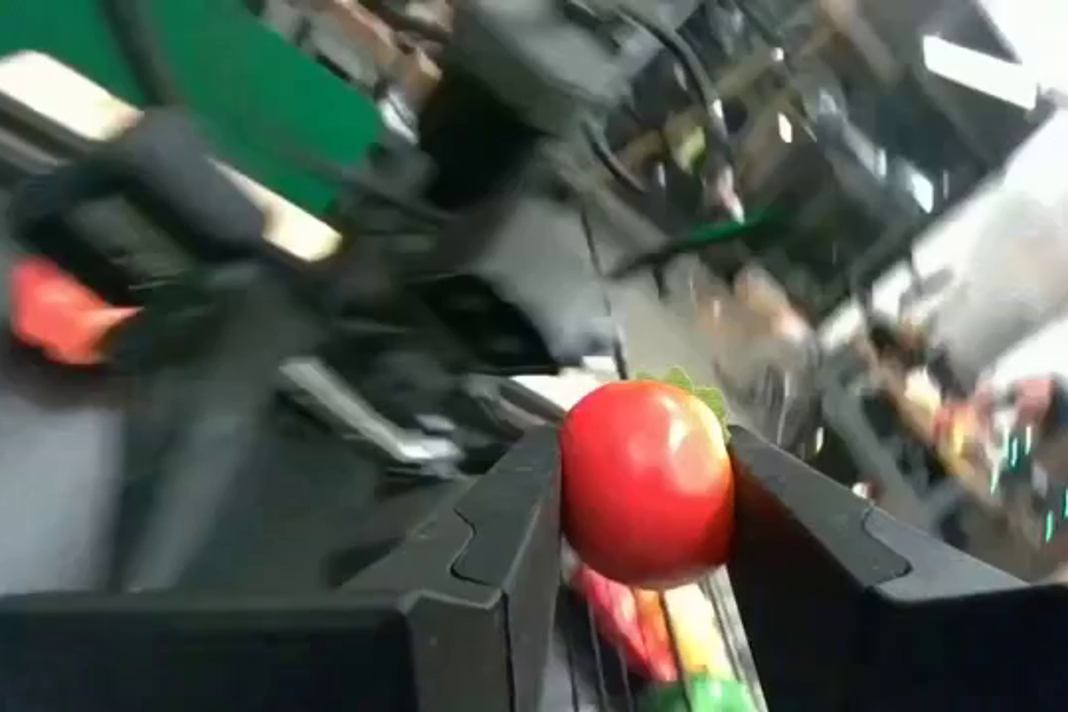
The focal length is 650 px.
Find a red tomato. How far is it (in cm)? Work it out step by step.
Location: (649, 487)
Opposite edges: (646, 382), (646, 586)
Apparent size = 586 - 382 = 204 px
Real size ≈ 3.0 cm
Depth = focal length × real size / apparent size = 650 × 3.0 / 204 = 9.6 cm
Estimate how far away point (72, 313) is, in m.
0.35
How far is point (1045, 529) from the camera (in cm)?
318.8
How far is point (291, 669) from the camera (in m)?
0.04
